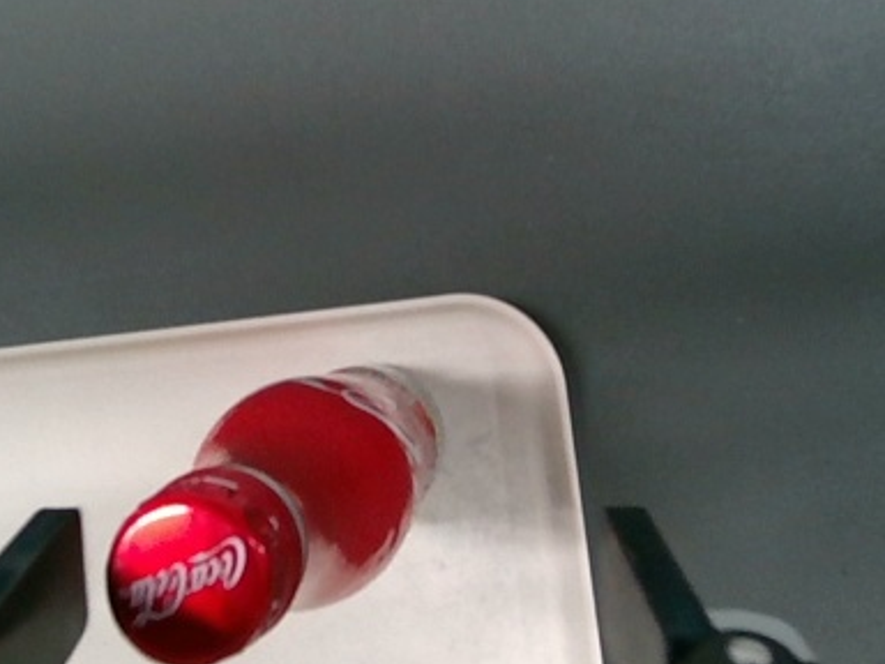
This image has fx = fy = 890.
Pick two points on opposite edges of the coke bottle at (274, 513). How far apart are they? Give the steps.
Physical size ≈ 4.5 cm
Opposite edges: (203, 443), (352, 591)
Size in pixels = √((352 - 203)² + (591 - 443)²) = 210 px
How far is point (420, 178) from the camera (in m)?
0.324
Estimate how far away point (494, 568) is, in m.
0.304
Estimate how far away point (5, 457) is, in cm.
32.7
